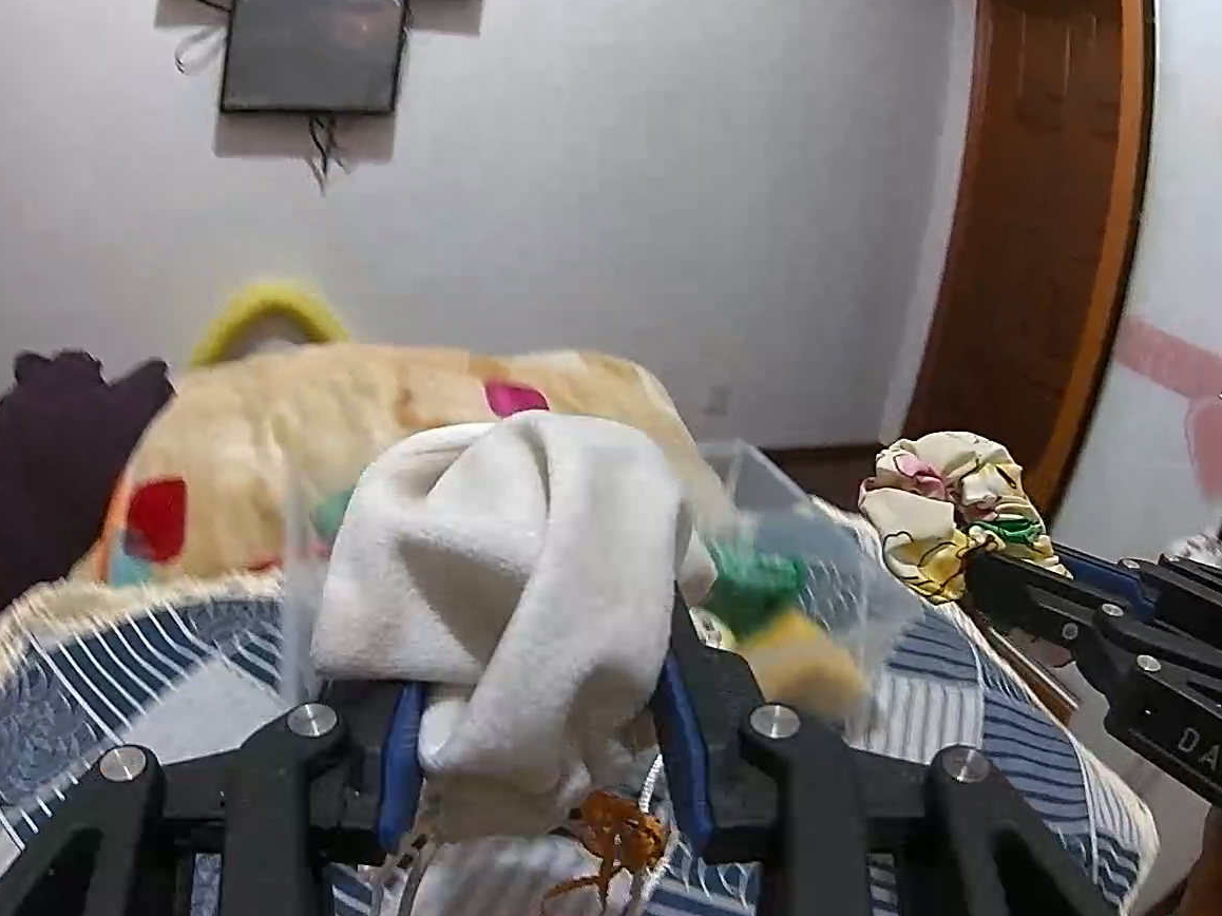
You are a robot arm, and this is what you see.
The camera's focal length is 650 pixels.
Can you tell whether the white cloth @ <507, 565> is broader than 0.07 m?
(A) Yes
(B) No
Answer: (B) No
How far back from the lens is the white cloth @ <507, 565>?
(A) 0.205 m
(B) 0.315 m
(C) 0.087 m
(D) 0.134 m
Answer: (C) 0.087 m
